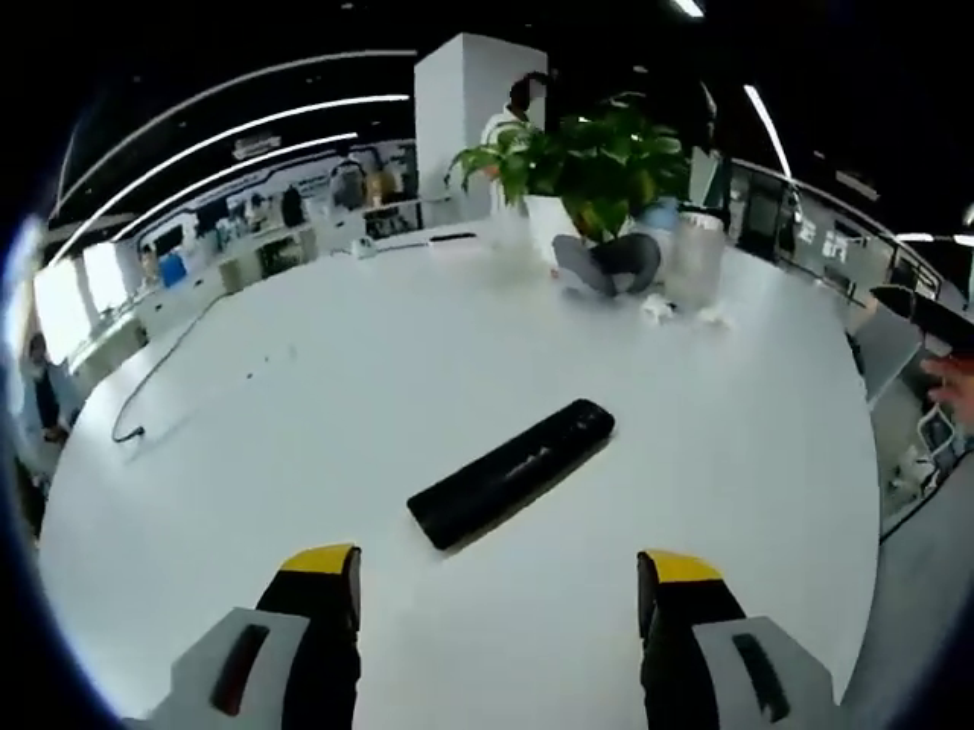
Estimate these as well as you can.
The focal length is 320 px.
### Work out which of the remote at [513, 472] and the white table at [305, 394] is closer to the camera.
the remote

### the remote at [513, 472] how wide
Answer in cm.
4.1 cm

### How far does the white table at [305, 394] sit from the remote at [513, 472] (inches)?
8.7 in

